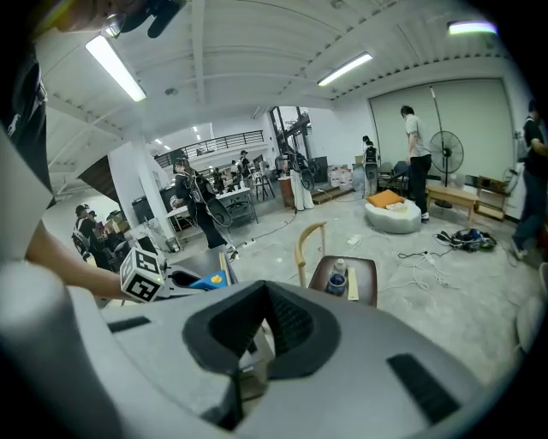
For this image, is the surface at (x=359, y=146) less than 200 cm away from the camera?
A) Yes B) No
B
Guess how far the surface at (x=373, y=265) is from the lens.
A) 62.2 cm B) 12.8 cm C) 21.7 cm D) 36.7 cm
A
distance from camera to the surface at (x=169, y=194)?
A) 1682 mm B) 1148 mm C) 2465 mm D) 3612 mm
C
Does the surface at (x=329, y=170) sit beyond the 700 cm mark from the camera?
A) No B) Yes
A
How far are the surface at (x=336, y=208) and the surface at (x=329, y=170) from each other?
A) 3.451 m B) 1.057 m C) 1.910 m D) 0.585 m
C
